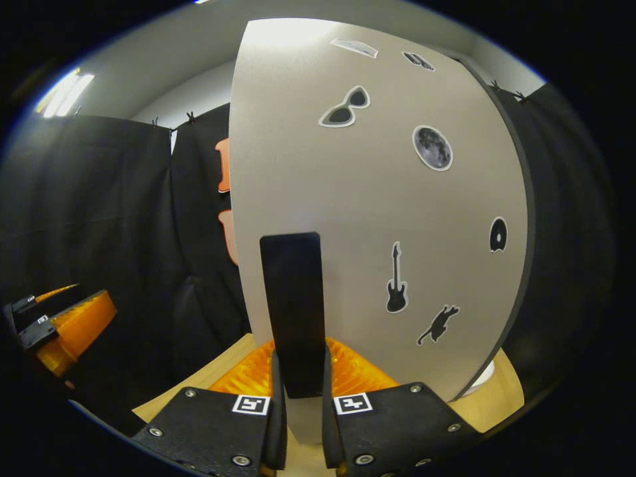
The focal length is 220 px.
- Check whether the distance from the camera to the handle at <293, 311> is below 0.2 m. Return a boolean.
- true
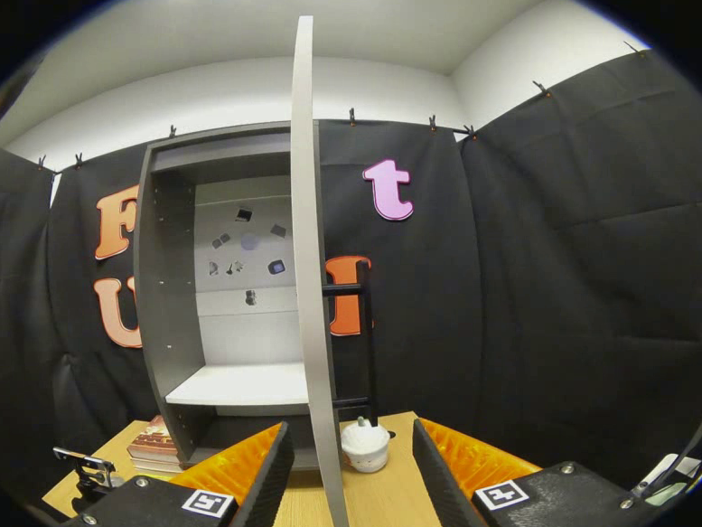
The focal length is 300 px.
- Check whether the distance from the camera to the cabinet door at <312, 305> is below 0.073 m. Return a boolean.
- false
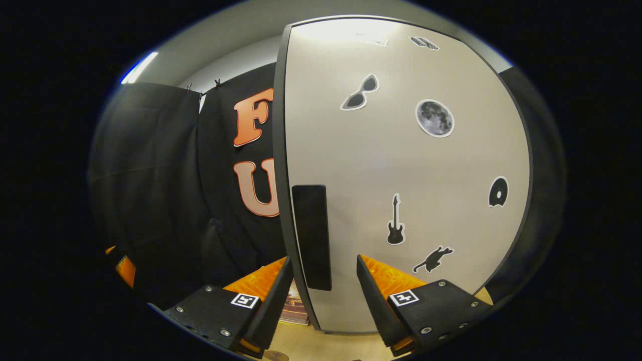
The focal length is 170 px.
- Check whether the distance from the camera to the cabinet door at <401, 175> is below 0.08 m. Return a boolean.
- false
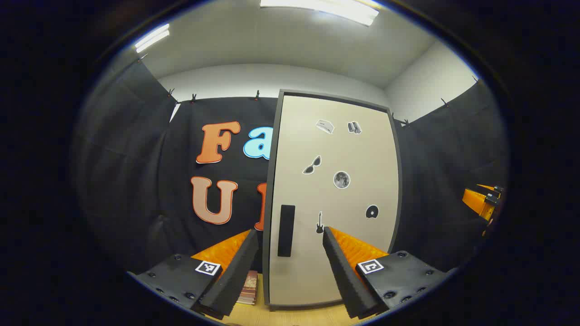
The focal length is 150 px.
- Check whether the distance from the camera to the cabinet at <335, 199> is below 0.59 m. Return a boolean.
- true
